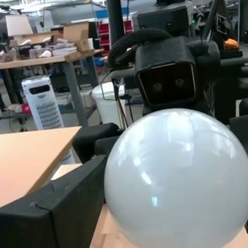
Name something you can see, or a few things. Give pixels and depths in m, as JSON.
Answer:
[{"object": "bulb", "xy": [178, 180], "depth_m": 0.071}]

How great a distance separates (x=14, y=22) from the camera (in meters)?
2.632

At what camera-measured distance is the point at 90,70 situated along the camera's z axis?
2.744 metres

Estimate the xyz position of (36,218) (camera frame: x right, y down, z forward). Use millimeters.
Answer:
(-20, 22, 56)

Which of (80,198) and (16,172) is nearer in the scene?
(80,198)

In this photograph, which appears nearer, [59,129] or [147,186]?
[147,186]

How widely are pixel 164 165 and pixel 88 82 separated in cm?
280.4

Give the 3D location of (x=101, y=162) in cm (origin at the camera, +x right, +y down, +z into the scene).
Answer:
(-0.9, 1.7, 9.8)

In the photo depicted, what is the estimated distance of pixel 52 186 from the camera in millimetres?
76

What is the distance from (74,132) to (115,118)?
138.0cm

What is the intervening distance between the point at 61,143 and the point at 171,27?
0.703 meters

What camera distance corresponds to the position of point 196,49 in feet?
0.538

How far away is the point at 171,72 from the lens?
166mm

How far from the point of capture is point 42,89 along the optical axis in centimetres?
145.2

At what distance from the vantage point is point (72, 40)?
2.362 metres

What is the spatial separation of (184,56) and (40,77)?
144.0 cm

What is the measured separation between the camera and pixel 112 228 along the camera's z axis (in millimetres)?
434

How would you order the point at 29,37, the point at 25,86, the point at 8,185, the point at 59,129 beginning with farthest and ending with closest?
the point at 29,37
the point at 25,86
the point at 59,129
the point at 8,185
